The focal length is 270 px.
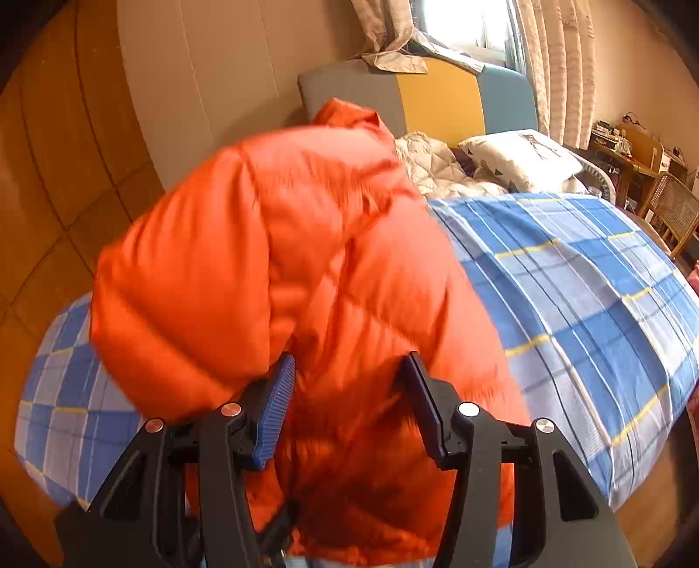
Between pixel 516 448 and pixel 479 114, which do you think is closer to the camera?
pixel 516 448

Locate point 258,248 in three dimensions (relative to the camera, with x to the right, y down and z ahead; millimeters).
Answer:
(-36, -18, 101)

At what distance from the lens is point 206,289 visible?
90mm

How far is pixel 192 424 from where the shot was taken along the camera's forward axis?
0.238 feet

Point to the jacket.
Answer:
(284, 262)

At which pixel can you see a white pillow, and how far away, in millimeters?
(520, 160), 673 millimeters

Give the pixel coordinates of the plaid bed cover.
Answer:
(590, 306)

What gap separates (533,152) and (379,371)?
1.011 meters

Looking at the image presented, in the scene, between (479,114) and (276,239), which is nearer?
(276,239)

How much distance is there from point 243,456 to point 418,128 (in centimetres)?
115.5

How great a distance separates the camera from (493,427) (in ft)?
0.213

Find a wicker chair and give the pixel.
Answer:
(673,210)

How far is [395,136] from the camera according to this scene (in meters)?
0.935

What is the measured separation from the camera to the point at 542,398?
0.205 m

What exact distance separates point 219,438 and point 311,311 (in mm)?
66

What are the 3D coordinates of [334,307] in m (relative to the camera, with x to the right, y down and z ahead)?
(-0.007, 0.006, 0.120)

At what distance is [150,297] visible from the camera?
0.270 feet

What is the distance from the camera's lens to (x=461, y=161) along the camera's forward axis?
33.71 inches

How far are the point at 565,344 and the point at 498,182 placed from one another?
0.701 metres

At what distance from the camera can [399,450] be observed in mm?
101

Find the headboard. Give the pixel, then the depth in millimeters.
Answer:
(437, 96), 848 millimeters

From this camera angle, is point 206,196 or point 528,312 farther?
point 528,312
